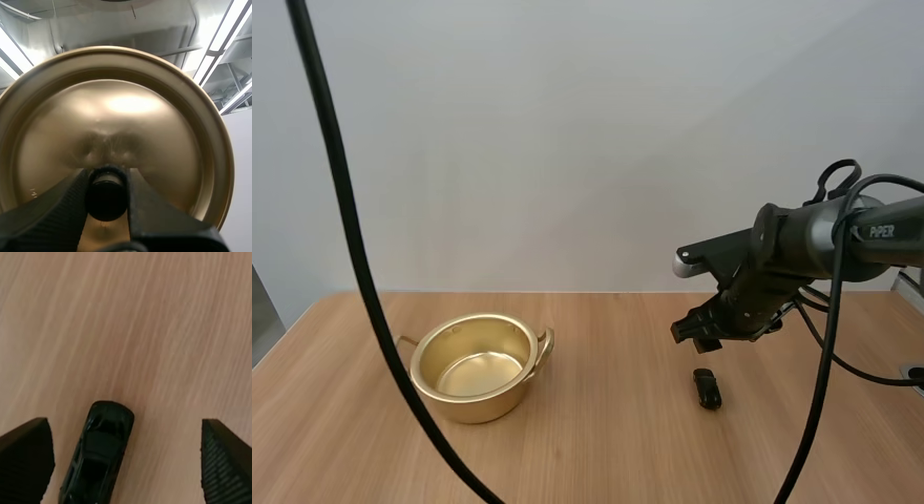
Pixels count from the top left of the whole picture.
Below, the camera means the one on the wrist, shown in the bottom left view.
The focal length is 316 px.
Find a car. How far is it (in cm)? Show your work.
Position in the image: (95, 463)
Edge pixels: (72, 456), (118, 471)
Size in the image = √((118 - 72)² + (471 - 456)²) = 48 px
True size ≈ 2.7 cm
Distance = focal length · true size / size in the image = 316 · 2.7 / 48 = 17.8 cm
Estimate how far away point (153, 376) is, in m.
0.206
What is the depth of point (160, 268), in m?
0.220
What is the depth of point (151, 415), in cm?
20.2
